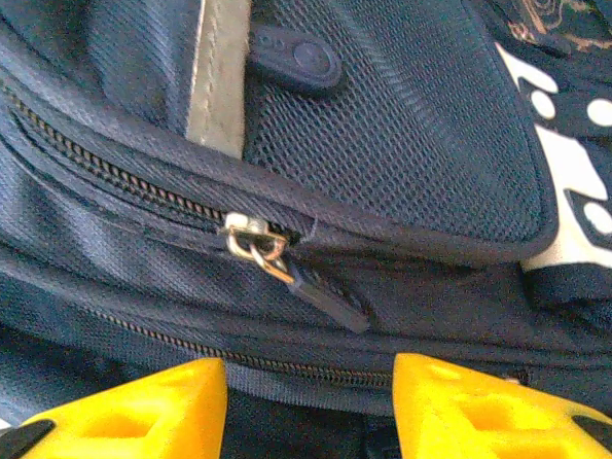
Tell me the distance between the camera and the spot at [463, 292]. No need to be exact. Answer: 13 cm
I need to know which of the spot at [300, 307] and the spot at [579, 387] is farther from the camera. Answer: the spot at [579, 387]
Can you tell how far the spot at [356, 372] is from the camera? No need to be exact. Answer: 12 cm
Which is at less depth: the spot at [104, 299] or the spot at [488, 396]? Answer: the spot at [488, 396]
